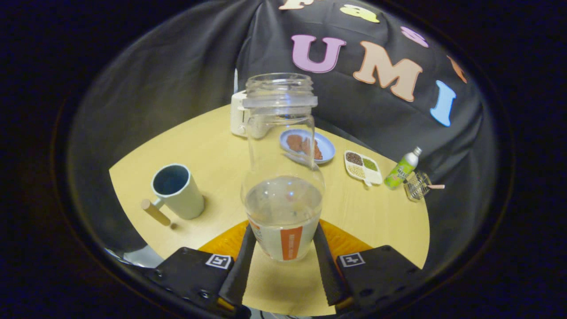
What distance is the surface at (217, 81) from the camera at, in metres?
It's about 0.676 m away.
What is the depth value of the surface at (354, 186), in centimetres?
40.7 cm or so.
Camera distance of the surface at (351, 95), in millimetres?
I'd estimate 616 mm.
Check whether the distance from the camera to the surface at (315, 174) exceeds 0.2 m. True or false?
false
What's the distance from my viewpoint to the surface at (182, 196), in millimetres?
Its depth is about 183 mm.
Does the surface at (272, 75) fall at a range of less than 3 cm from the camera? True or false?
false
